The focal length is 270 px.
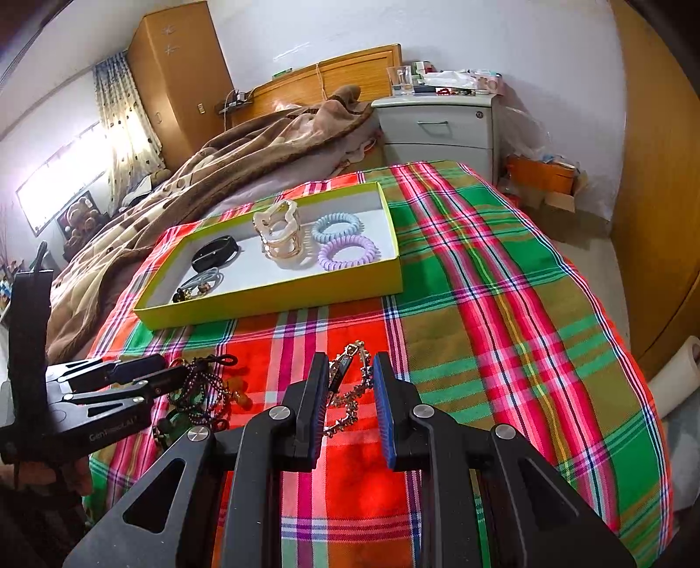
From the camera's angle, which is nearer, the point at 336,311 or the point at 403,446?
the point at 403,446

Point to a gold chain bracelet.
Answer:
(350, 385)

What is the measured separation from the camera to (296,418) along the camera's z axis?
0.077 meters

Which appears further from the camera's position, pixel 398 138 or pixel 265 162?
pixel 398 138

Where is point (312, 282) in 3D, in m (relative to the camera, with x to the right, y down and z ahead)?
(-0.026, -0.008, 0.193)

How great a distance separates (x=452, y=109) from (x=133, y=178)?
8.663 ft

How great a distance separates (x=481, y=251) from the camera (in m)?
0.215

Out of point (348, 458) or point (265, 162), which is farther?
point (265, 162)

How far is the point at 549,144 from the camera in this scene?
722mm

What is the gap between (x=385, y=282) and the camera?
0.195m

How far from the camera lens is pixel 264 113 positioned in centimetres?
150.6

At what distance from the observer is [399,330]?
0.590 ft

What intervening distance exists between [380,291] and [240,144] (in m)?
1.342

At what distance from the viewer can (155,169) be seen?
189.0cm

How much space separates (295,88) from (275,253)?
1583 millimetres

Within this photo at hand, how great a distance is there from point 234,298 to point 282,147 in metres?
0.649

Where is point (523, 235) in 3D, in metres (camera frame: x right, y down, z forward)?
(0.170, -0.057, 0.218)

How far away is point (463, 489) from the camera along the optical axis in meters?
0.045
